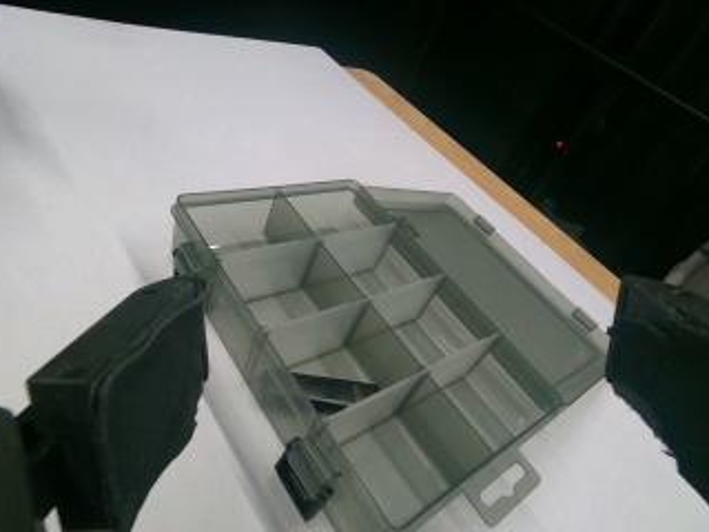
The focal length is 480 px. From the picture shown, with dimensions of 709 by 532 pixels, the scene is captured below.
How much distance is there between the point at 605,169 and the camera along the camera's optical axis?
1.75 metres

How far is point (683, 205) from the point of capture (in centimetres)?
160.7

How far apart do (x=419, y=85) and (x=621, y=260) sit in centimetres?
101.3

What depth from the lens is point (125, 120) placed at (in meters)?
0.37

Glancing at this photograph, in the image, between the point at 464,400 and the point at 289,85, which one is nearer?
the point at 464,400

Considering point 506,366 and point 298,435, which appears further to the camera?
point 506,366

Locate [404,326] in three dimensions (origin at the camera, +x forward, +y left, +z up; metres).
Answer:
(0.305, -0.032, -0.039)

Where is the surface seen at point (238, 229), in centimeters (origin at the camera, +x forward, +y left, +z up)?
(30.0, 7.2, 2.3)

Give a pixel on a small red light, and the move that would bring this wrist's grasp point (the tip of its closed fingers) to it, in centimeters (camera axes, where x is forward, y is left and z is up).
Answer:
(559, 145), offset (153.2, -69.8, 42.4)

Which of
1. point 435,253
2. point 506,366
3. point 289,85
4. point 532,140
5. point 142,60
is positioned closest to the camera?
point 506,366

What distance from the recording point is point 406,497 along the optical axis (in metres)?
0.22

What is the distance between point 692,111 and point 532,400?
3.356ft

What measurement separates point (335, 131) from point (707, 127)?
0.91 m

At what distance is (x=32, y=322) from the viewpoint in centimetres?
22.3

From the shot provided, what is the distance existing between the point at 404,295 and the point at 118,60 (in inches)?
13.82

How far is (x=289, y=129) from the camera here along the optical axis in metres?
0.45

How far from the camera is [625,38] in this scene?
1530 mm

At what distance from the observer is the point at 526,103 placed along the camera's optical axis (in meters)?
1.58
